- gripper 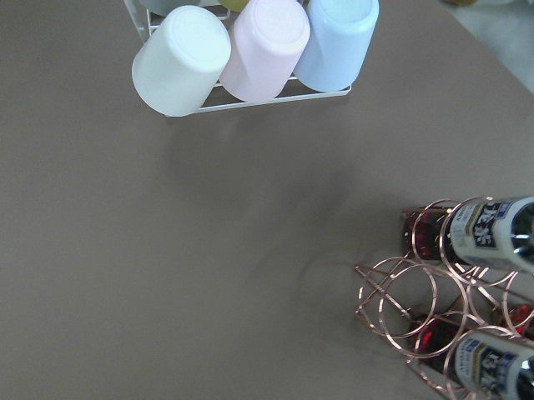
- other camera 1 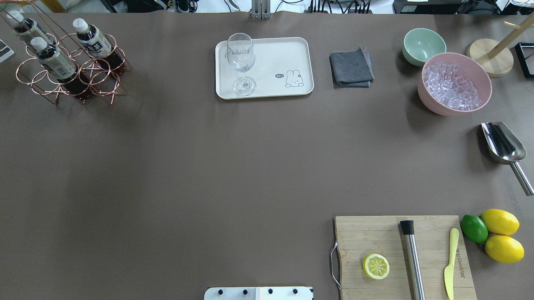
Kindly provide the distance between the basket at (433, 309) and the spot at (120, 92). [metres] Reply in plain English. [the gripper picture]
The straight-line distance between the basket at (433, 309) and the spot at (120, 92) is 0.416 meters.
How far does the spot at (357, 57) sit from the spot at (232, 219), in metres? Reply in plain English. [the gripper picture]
Measured in 3D, the distance from the spot at (232, 219) to the spot at (357, 57) is 0.205 meters.
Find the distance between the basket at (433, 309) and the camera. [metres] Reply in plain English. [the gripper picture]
From the lens, the basket at (433, 309) is about 0.423 meters away.
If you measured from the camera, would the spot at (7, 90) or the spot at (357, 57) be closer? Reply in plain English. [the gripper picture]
Weighing the spot at (7, 90) against the spot at (357, 57) for camera distance, the nearer is the spot at (357, 57).
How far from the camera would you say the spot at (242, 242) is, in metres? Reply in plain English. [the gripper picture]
The range from the camera to the spot at (242, 242) is 0.421 meters.
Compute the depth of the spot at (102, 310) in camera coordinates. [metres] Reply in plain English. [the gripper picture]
The depth of the spot at (102, 310) is 0.417 meters.
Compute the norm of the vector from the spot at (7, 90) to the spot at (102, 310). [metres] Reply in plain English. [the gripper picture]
Measured point to point, the spot at (7, 90) and the spot at (102, 310) are 0.261 meters apart.
